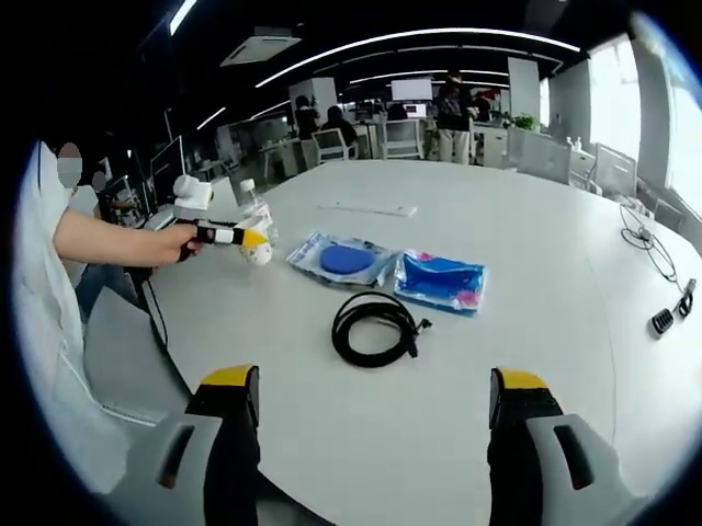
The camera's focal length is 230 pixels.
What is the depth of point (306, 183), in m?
0.94
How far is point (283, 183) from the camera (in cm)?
102.0
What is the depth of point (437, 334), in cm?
28.5
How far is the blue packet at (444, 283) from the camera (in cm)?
35.0
